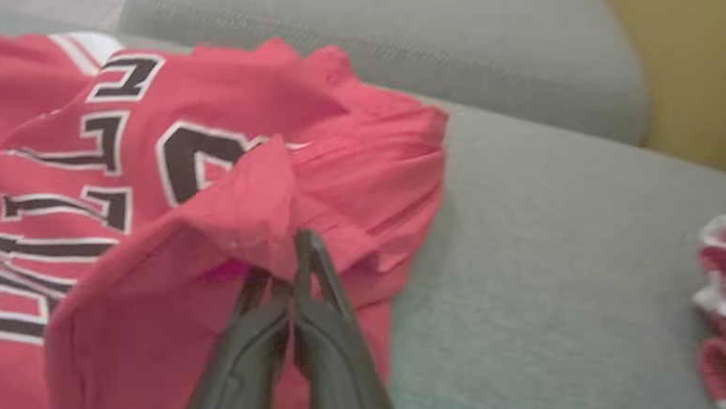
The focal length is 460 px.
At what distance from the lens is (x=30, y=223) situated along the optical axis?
155mm

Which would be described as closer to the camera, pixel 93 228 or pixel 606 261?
pixel 93 228

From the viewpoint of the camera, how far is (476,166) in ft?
0.879

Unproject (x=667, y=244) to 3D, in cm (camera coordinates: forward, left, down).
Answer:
(26.1, -15.6, 2.1)

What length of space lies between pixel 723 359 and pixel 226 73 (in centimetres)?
23.1

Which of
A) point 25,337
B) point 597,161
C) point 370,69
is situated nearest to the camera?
point 25,337

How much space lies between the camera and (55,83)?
0.190 metres

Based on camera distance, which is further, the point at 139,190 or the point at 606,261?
the point at 606,261

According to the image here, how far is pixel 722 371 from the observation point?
0.657 feet

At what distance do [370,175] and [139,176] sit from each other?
0.090m

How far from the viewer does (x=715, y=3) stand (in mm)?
487

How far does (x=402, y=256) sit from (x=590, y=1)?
515 mm

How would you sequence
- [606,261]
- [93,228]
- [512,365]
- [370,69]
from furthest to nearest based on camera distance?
1. [370,69]
2. [606,261]
3. [512,365]
4. [93,228]

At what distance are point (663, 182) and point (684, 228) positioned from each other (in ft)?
0.161

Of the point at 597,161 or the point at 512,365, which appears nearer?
the point at 512,365

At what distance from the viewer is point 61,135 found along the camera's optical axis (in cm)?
17.0

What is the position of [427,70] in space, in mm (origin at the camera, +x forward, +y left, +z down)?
(440, -58, -124)

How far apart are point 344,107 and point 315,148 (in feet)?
0.112

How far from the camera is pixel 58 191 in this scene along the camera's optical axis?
163 mm

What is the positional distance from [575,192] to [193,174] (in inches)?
8.23

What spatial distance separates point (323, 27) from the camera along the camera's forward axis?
1.408ft

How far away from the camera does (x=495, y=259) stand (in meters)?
0.218

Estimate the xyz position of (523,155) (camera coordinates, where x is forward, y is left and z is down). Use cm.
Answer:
(29.2, -9.4, -2.9)
